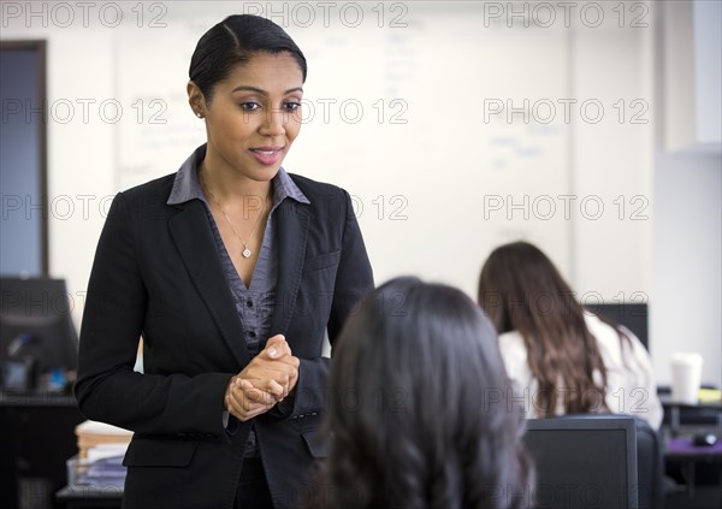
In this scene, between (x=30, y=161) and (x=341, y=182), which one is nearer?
(x=341, y=182)

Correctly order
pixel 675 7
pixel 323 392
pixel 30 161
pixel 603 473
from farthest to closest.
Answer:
pixel 30 161, pixel 675 7, pixel 323 392, pixel 603 473

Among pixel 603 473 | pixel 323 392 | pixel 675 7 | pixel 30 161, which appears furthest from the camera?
pixel 30 161

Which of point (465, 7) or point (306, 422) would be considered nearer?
point (306, 422)

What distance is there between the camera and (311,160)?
440cm

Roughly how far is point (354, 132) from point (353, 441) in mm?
3500

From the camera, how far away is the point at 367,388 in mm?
958

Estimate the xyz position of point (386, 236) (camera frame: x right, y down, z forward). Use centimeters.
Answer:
(12, -9, 441)

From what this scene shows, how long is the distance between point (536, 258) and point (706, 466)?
6.24ft

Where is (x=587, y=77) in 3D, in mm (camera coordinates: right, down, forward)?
(1052, -821, 4324)

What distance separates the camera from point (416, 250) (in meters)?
4.41

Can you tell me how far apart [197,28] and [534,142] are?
5.52 ft

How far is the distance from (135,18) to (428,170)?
159cm

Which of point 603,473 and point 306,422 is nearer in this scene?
point 603,473

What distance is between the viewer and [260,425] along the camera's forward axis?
153 cm

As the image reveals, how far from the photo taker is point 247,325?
1.56 metres

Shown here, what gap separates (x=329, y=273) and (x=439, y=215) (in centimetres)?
282

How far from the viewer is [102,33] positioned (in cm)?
454

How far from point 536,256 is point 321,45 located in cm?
201

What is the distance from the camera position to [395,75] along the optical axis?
14.3 ft

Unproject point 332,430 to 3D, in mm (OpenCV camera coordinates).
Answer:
(-31, 192, 1020)

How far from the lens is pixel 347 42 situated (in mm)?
4371

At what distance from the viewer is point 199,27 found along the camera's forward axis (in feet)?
14.5
